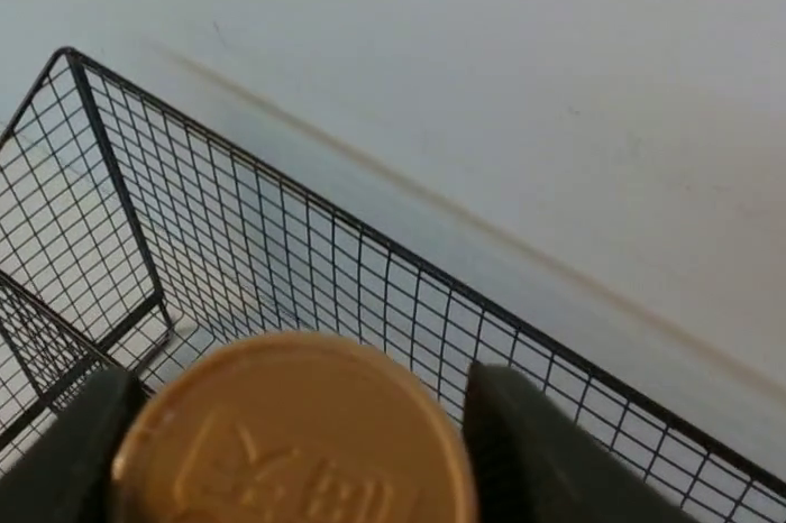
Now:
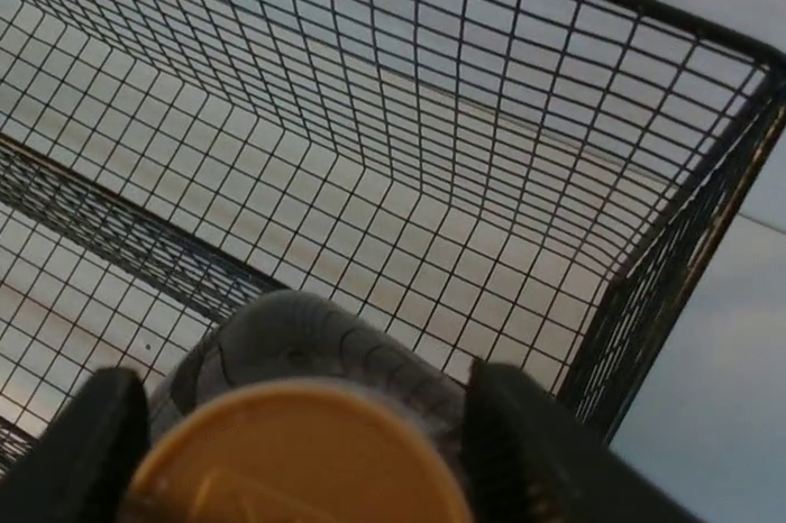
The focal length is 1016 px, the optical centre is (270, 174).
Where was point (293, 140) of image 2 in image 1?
hidden
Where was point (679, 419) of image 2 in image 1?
out of view
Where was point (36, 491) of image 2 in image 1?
on the gripper
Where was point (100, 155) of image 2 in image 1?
hidden
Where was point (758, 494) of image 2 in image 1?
out of view
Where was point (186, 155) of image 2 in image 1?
hidden
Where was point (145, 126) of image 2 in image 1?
hidden
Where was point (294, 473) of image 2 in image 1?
moved
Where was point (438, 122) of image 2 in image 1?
out of view
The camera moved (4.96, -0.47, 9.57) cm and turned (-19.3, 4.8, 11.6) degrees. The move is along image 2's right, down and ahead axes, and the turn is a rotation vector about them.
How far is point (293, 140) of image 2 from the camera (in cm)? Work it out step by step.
In image 1: hidden, so can't triangulate
Depth by eye ≈ 45.2 cm
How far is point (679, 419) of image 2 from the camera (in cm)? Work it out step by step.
In image 1: out of view, so can't triangulate
Depth by eye ≈ 42.2 cm
